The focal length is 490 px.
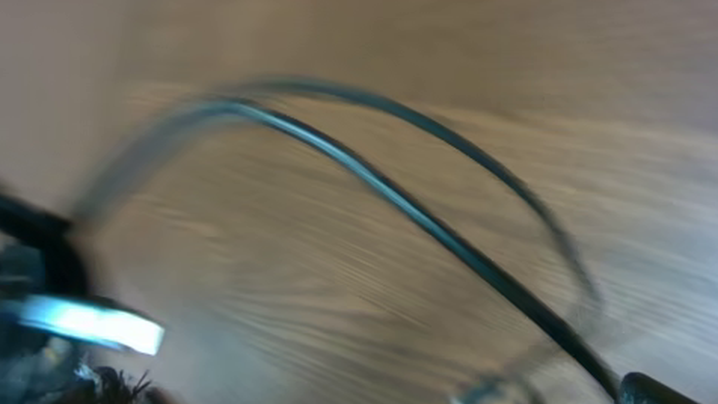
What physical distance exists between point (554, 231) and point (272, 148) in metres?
0.313

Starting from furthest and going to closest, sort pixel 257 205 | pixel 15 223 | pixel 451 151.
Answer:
pixel 257 205, pixel 451 151, pixel 15 223

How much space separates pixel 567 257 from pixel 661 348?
69 millimetres

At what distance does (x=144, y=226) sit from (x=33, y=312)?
0.576 meters

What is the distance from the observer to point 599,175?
0.935 ft

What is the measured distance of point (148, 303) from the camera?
2.055 ft

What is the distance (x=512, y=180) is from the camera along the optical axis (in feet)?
1.061

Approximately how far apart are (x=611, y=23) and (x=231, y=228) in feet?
1.322

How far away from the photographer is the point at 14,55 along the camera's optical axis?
0.769 meters

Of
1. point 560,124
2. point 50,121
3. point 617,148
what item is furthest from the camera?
point 50,121

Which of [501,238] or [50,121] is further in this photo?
[50,121]

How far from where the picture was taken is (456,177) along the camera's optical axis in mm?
354

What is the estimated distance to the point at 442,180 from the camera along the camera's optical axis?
14.22 inches

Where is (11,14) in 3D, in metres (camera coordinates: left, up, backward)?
(0.520, 0.281, -0.758)

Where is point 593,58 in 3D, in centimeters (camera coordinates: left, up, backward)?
(-14.8, 9.1, -30.4)

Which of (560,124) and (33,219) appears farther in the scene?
(560,124)

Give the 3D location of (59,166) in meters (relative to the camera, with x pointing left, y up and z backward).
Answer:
(0.500, 0.059, -0.837)

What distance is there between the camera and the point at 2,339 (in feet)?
0.475

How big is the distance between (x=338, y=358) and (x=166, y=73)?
0.546 m

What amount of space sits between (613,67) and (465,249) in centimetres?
14.7

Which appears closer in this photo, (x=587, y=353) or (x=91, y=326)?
(x=91, y=326)

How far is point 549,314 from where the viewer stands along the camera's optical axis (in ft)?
0.939

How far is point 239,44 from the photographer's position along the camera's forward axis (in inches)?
24.26
